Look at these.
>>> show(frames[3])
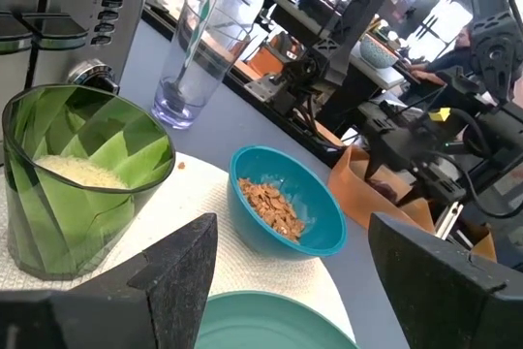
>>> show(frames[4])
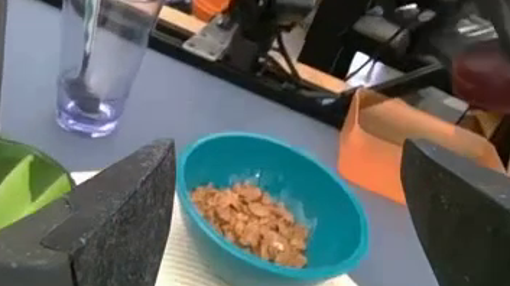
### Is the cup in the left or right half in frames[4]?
Left

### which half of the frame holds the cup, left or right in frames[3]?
Left

